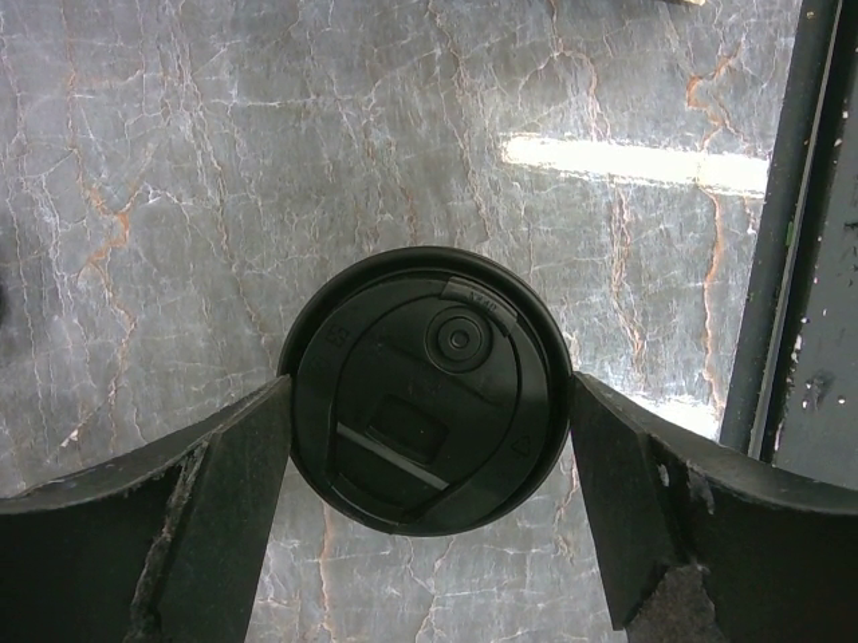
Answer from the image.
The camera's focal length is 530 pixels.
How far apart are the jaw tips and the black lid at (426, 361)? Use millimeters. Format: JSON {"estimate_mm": 10}
